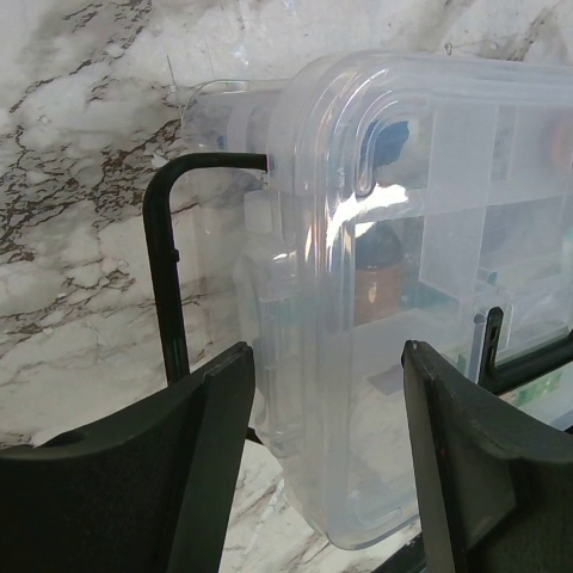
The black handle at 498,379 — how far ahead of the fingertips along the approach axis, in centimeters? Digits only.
1.3
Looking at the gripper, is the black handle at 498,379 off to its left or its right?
right
